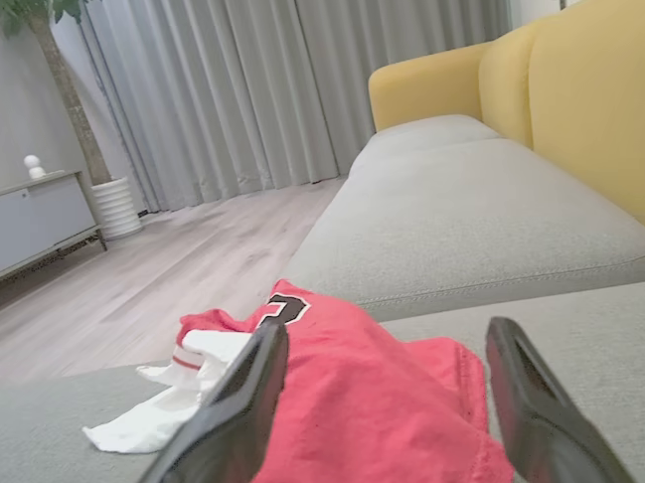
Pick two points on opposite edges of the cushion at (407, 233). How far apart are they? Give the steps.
True size ≈ 49.3 cm
Endpoints: (298, 250), (610, 202)
Apparent size = √((610 − 298)² + (250 − 202)²) = 316 px
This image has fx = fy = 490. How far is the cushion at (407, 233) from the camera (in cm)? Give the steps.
Depth = focal length × true size ÷ apparent size = 490 × 49.3 ÷ 316 = 76.4 cm
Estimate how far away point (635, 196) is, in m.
0.73
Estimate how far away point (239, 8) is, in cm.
330.4
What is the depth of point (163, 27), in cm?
338.7
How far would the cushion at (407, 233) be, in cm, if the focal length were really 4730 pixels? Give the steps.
Depth = focal length × true size ÷ apparent size = 4730 × 49.3 ÷ 316 = 737.9 cm
